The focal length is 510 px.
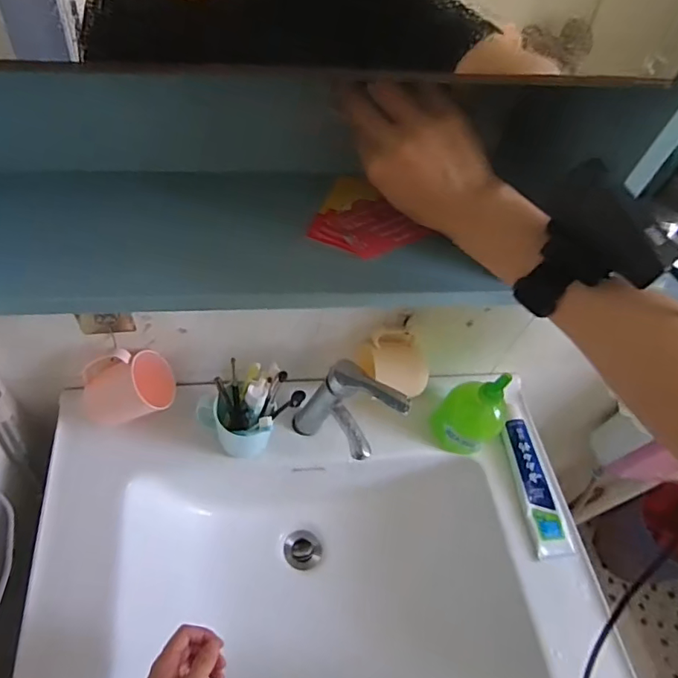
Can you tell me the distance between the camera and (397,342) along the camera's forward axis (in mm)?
701

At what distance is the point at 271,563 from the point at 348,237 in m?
0.582

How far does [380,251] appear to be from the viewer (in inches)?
16.52

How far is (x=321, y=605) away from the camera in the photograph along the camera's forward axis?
2.546ft

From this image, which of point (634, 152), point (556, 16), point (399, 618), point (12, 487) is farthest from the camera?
point (556, 16)

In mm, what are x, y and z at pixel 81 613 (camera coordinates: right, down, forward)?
(-310, 327, 583)

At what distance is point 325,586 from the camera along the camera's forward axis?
78.9cm

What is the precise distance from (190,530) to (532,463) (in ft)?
1.636

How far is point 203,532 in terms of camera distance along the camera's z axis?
73.5 cm

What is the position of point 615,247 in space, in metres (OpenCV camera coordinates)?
(0.147, -0.050, 0.295)

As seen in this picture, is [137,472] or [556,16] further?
[556,16]

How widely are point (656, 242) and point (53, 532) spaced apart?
0.683m

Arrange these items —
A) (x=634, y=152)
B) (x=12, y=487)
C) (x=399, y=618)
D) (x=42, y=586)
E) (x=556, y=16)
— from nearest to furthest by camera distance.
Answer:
(x=634, y=152) → (x=42, y=586) → (x=12, y=487) → (x=399, y=618) → (x=556, y=16)

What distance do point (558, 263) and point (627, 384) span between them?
86mm

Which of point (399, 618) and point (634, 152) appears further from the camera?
point (399, 618)

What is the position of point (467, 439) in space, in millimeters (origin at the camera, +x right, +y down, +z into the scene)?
(172, 141, 749)

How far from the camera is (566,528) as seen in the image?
2.438 feet

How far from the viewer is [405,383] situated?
70.7cm

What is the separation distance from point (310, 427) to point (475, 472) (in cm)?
25.3

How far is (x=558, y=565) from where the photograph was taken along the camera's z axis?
718 millimetres

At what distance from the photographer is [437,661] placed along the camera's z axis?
0.721 meters

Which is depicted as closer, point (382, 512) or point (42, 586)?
point (42, 586)

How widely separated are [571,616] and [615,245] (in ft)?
1.884
